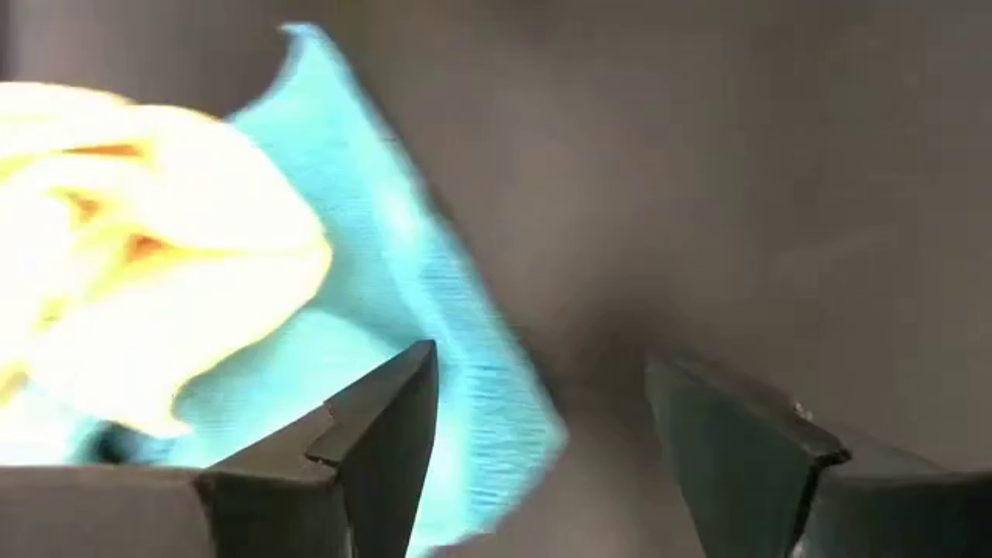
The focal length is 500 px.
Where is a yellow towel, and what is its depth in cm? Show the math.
Position in the image: (166, 250)
Endpoints: (114, 420), (178, 109)
Apparent size = √((178 − 114)² + (420 − 109)²) = 318 px
Physical size ≈ 9.7 cm
Distance from the camera = focal length × physical size ÷ apparent size = 500 × 9.7 ÷ 318 = 15.3 cm
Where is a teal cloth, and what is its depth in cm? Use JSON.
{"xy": [400, 295], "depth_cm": 17.0}
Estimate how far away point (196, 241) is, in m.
0.15
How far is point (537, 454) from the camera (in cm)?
16.7
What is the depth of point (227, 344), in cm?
15.0
